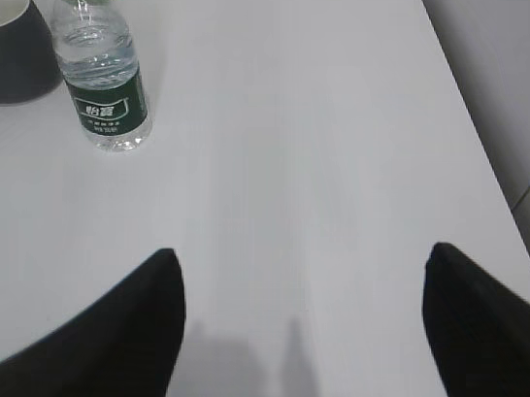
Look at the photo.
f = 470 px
how far do the fingers have to go forward to get to the black cup
(A) 13 inches
(B) 6 inches
-> (A) 13 inches
How far sideways, vertically and forward or back is the bottle @ column 93, row 45 from the tool tip?
(A) 6 inches to the left, 1 inch up, 10 inches forward
(B) 6 inches to the left, 1 inch down, 10 inches forward
(C) 6 inches to the right, 1 inch up, 10 inches forward
(D) 6 inches to the right, 1 inch down, 10 inches forward
-> (A) 6 inches to the left, 1 inch up, 10 inches forward
lateral delta fingertips to the black cup
(A) 9 inches to the left
(B) 9 inches to the right
-> (A) 9 inches to the left
